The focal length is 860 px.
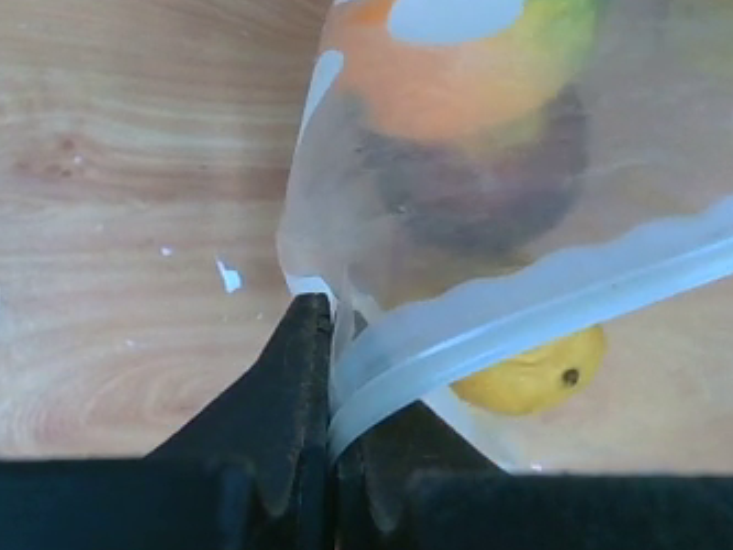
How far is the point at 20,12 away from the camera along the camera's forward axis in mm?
328

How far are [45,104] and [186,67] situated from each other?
2.28 inches

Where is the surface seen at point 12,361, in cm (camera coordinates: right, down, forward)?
(-14.1, 3.5, 33.9)

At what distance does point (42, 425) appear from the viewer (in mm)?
345

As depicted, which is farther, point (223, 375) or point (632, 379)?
point (632, 379)

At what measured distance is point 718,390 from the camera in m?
0.423

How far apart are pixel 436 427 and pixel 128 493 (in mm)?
63

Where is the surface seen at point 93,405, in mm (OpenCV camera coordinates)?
(-111, 53, 349)

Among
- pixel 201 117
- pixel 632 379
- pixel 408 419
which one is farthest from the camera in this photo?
pixel 632 379

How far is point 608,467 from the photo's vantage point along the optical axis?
0.411 m

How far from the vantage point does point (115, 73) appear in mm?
340

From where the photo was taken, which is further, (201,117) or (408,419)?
(201,117)

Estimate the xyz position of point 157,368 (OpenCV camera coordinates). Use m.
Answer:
(-0.086, 0.038, 0.354)

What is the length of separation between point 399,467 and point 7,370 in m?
0.296

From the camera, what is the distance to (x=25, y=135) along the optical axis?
33.3 centimetres

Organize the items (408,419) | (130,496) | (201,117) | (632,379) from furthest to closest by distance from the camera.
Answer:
1. (632,379)
2. (201,117)
3. (408,419)
4. (130,496)

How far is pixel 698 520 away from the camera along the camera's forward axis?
0.035 m

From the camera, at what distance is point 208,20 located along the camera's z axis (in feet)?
1.139

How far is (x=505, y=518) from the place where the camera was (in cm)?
3.4

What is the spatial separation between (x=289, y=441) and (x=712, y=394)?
0.379 metres

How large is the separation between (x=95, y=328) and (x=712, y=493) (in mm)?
335

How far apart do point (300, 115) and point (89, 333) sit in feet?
0.410
